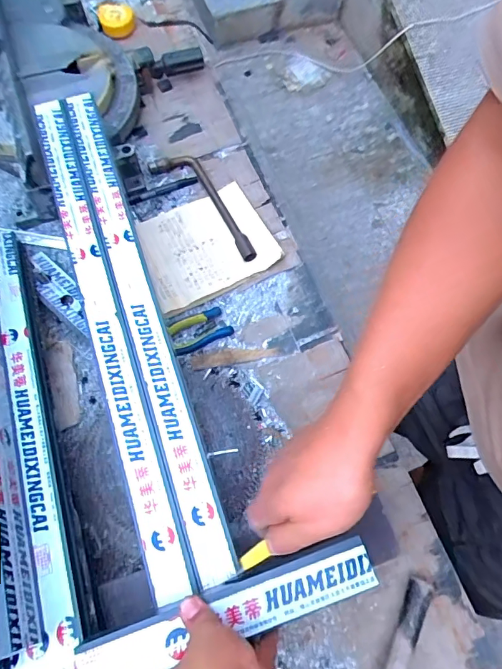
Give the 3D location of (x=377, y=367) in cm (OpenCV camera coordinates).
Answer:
(9.4, 2.5, 32.9)

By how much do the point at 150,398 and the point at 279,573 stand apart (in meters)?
0.223

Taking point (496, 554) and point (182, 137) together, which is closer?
point (496, 554)

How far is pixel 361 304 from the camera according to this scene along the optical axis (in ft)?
4.854

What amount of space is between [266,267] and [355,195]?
108.7 cm

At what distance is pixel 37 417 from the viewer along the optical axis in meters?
0.541

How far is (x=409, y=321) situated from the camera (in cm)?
32.8

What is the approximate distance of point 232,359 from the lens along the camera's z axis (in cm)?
68.8

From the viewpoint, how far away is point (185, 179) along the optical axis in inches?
31.53

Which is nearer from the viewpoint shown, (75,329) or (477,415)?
(477,415)

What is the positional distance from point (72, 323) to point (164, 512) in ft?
1.201

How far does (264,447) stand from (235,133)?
22.95 inches

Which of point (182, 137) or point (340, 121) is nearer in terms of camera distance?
point (182, 137)

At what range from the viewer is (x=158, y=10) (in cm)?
96.8

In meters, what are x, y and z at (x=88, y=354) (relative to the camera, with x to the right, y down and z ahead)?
(-0.257, 0.031, 0.702)

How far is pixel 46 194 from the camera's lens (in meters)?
0.718

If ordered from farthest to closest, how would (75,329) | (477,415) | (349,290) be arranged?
1. (349,290)
2. (75,329)
3. (477,415)

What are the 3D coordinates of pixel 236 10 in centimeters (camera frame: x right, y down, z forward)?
(-6.7, -148.8, 204.3)

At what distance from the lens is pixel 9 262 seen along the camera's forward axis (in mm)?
661

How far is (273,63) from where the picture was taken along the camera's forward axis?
2019 millimetres

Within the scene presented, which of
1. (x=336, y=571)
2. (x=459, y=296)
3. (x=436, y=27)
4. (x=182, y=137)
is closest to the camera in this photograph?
(x=459, y=296)

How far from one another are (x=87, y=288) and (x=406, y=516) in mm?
509

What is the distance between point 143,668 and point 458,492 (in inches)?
17.99
